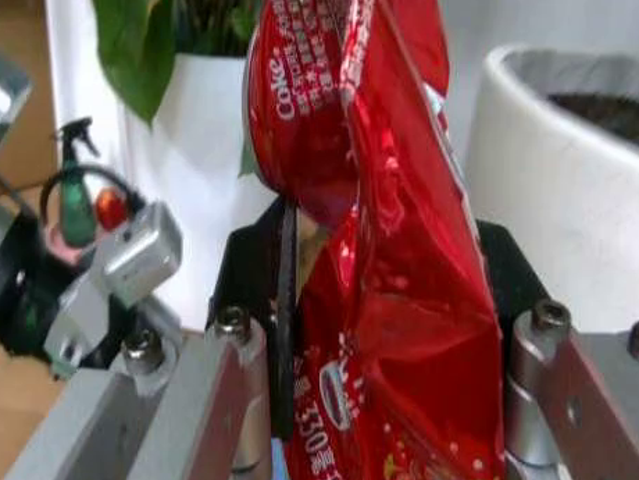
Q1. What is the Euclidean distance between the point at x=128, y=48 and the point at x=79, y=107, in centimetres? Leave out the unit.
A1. 55.3

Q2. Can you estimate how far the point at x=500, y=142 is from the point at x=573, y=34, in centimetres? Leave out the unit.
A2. 48.6

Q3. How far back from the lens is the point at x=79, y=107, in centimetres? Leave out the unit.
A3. 100.9

